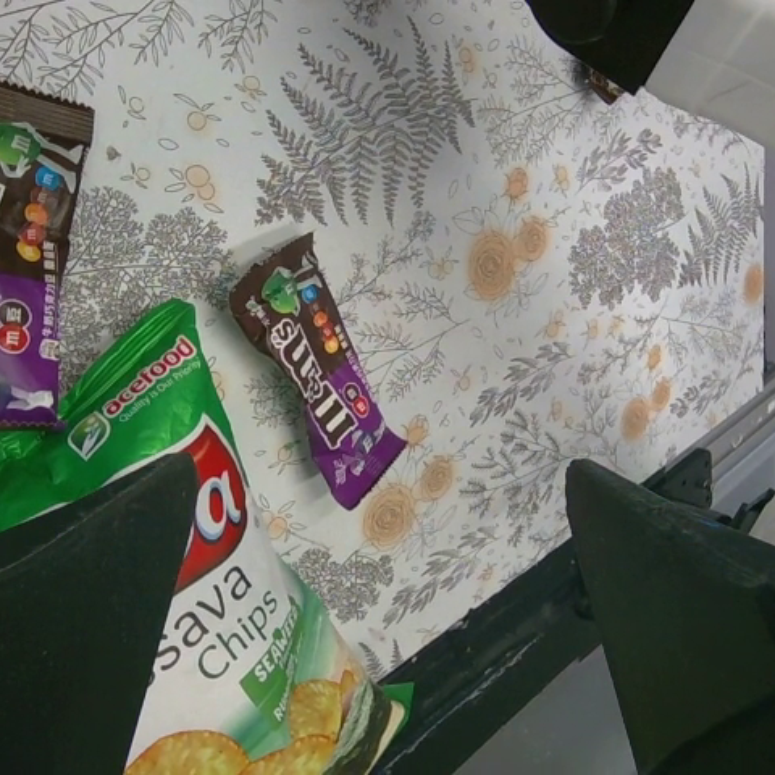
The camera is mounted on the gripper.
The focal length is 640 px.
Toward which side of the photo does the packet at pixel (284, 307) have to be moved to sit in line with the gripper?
right
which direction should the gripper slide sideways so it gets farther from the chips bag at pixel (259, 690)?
right
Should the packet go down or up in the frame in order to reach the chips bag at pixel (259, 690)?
down
